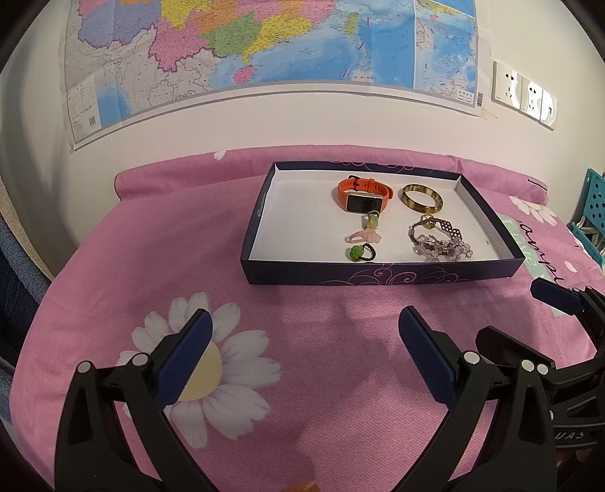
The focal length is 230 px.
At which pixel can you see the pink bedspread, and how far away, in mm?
(321,341), 161 mm

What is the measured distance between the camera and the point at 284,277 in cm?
19.4

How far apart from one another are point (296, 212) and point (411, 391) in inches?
8.61

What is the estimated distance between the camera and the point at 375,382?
13.3 centimetres

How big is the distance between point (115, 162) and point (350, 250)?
1.748ft

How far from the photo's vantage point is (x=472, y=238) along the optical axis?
0.24 meters

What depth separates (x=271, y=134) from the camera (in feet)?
1.18

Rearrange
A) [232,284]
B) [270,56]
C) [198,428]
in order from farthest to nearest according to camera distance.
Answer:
[270,56], [232,284], [198,428]

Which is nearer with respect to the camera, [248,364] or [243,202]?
[248,364]

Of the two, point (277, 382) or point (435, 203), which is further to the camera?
point (435, 203)

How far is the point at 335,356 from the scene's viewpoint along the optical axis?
5.93 inches

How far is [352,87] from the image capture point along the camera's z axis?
11.96 inches

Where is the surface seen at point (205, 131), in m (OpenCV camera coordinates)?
(-0.177, -0.201, 0.352)

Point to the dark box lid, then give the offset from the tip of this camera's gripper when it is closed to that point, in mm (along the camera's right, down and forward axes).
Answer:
[378,270], offset (60, -13, 51)

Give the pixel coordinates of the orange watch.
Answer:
(363,194)

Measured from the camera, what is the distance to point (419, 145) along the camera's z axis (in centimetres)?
35.6

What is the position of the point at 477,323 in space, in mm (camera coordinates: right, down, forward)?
(153, 71, 156)

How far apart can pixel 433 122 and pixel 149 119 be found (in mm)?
526

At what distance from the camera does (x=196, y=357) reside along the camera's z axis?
0.280ft

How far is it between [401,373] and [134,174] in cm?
53.6
